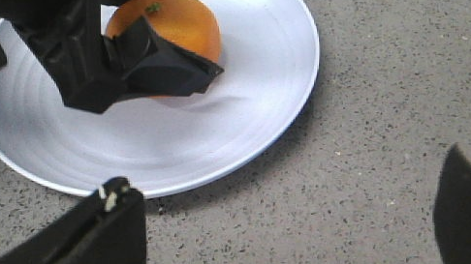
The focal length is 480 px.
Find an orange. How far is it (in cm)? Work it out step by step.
Position in the image: (177, 15)
Edges: (118, 8), (219, 33)
Apparent span = √((219 - 118)² + (33 - 8)²) = 104 px
Real span ≈ 6.8 cm
Distance = focal length × real span / apparent span = 480 × 6.8 / 104 = 31.4 cm
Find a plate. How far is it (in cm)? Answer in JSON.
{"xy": [173, 145], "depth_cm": 30.9}
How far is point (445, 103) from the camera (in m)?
0.329
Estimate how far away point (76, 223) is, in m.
0.089
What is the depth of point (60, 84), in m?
0.227
